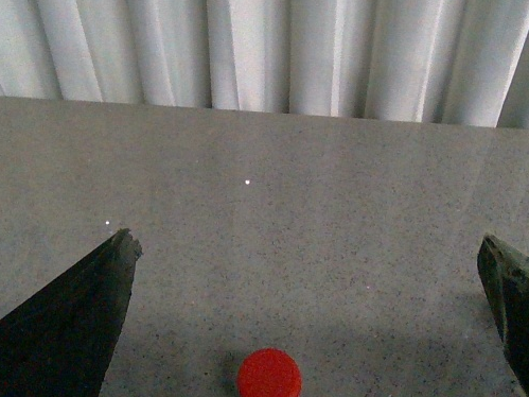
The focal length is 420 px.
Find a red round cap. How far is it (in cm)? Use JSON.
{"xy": [267, 377], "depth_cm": 24.6}
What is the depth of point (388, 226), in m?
0.48
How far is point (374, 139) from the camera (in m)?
0.66
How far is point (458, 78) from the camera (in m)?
0.68
